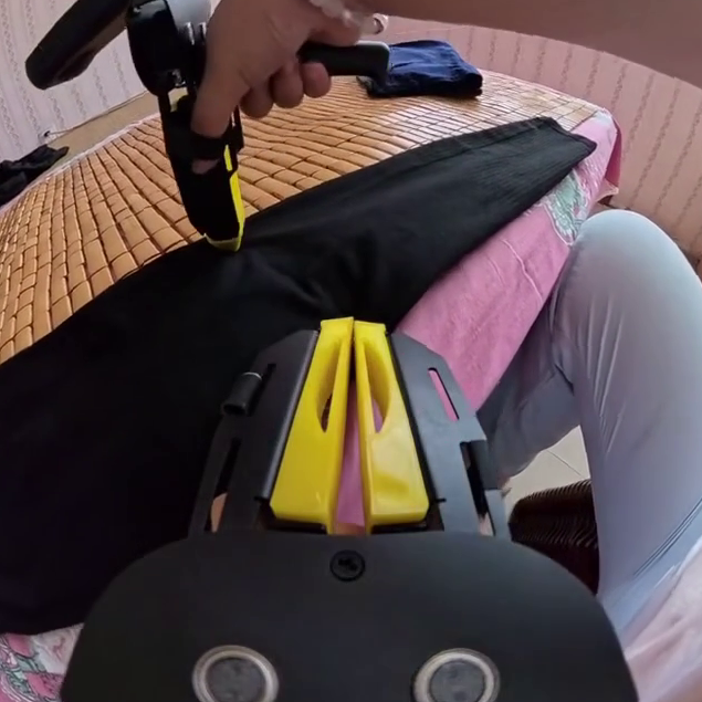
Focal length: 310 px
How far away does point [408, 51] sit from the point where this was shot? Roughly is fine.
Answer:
Roughly 0.62 m.
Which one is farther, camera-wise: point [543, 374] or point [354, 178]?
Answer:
The more distant is point [543, 374].
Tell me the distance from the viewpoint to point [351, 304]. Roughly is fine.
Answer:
It's roughly 0.21 m from the lens.
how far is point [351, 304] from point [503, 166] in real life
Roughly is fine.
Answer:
I'd say 0.30 m.
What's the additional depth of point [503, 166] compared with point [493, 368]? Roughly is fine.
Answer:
About 0.08 m.
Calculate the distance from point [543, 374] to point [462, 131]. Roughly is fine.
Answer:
Straight line: 0.42 m.
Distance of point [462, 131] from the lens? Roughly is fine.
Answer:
I'd say 0.43 m.
